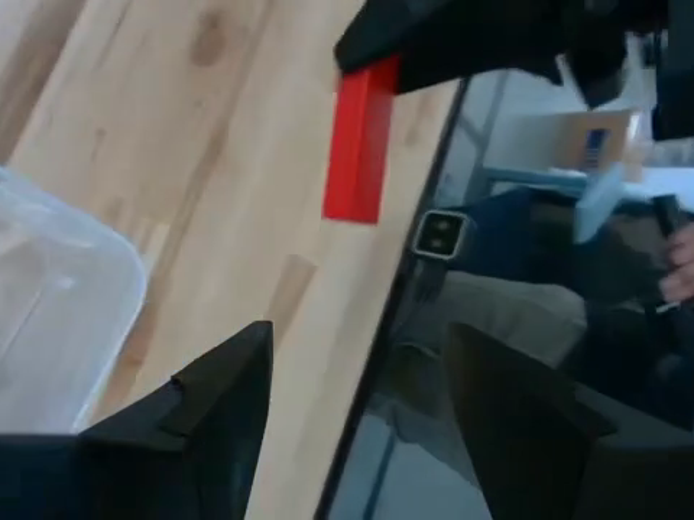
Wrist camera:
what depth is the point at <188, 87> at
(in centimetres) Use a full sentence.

The estimated depth of the point at <188, 87> from the camera is 27.3 centimetres.

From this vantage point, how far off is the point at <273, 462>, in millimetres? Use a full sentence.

The point at <273, 462> lies at roughly 369 millimetres from the camera.

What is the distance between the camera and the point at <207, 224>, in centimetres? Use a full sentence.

The z-distance from the camera to the point at <207, 224> is 29.5 centimetres.

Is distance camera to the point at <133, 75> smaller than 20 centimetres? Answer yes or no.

no

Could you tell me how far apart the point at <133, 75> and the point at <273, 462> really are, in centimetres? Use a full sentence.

Measured in 3D, the distance from the point at <133, 75> to the point at <273, 462> is 29.5 centimetres.

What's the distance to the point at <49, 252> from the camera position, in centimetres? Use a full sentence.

In camera coordinates, the point at <49, 252> has a depth of 22.8 centimetres.

